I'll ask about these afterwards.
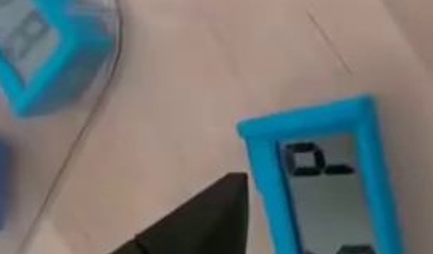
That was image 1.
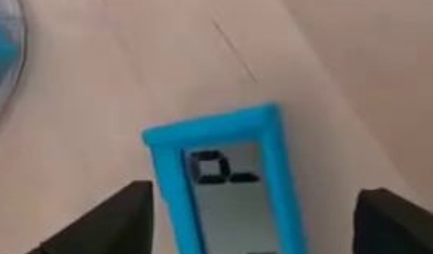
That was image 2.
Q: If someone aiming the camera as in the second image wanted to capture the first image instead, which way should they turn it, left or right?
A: Left
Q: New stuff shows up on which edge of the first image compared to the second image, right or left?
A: Left
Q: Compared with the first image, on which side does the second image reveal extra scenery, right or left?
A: Right
